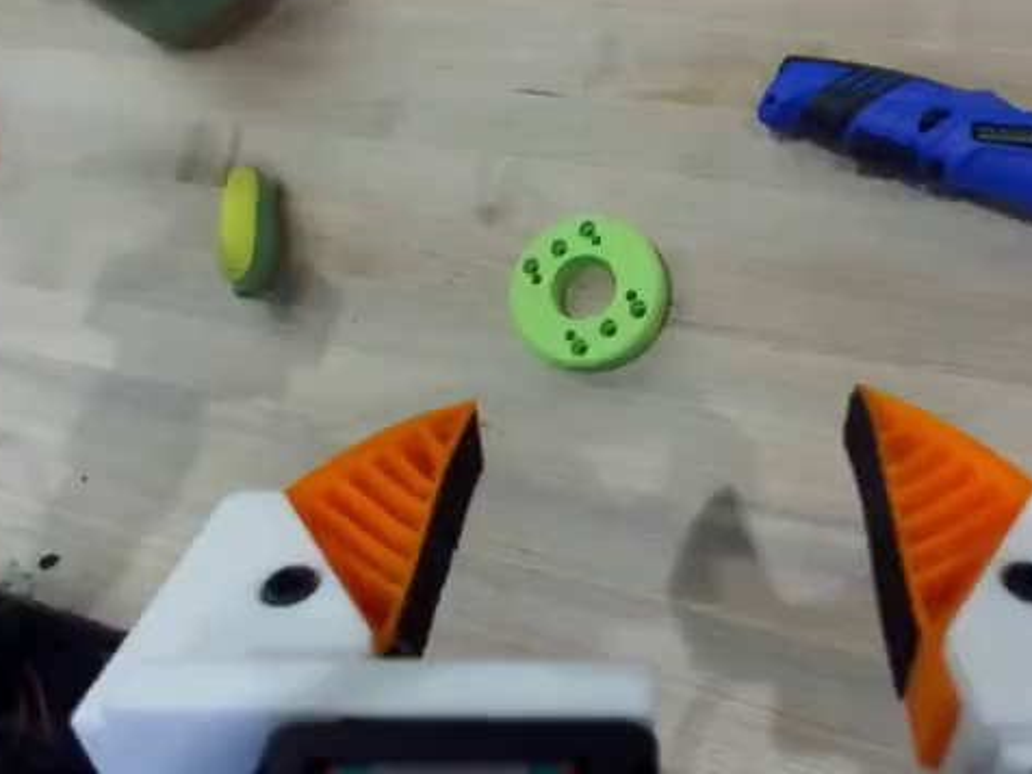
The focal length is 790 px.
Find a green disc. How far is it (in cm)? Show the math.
Location: (579, 341)
Opposite edges: (534, 350), (644, 239)
Size in the image = sqrt((644 - 534)^2 + (350 - 239)^2) = 156 px
Real size ≈ 8.7 cm
Depth = focal length * real size / size in the image = 790 * 8.7 / 156 = 44.1 cm
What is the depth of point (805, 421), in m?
0.418
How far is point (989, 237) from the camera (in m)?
0.416
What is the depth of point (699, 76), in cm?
47.6
